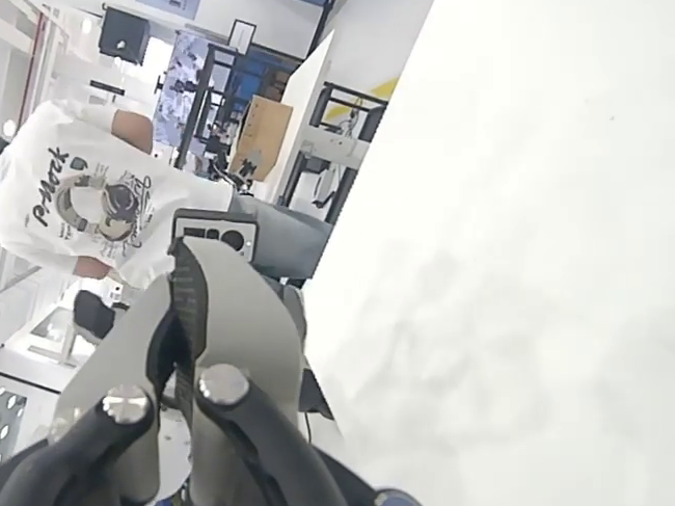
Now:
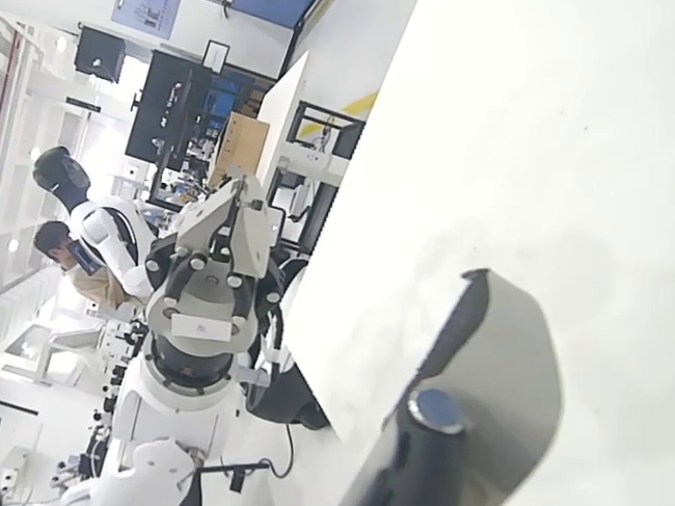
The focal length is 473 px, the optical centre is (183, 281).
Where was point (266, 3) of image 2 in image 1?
out of view
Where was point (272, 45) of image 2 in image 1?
[300, 23]
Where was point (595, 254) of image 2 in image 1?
[613, 259]
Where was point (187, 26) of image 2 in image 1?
[213, 5]
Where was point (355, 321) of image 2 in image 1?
[366, 317]
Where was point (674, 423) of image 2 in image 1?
out of view
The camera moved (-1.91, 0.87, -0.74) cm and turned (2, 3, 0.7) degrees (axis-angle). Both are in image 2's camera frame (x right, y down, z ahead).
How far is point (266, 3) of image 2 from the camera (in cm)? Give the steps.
In image 1: out of view, so can't triangulate
Depth by eye ≈ 414.1 cm
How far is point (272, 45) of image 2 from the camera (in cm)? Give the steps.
In image 1: (300, 23)
Lens distortion: small
Corrected for the turn = (300, 23) rotated by (-2, -3, -0.7) degrees = (269, 46)
Disparity in x = 269 - 272 = -3 px, too small to triangulate
Depth by eye ≈ 421.3 cm
